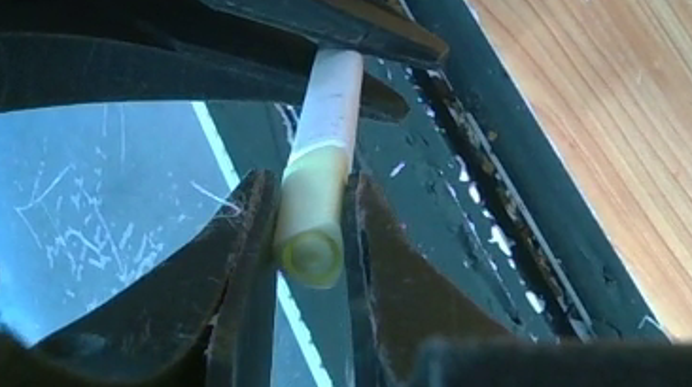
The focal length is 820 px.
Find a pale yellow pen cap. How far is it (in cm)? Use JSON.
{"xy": [314, 216], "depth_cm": 12.8}
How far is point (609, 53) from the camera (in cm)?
24.4
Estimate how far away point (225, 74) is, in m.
0.196
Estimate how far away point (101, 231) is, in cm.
49.2
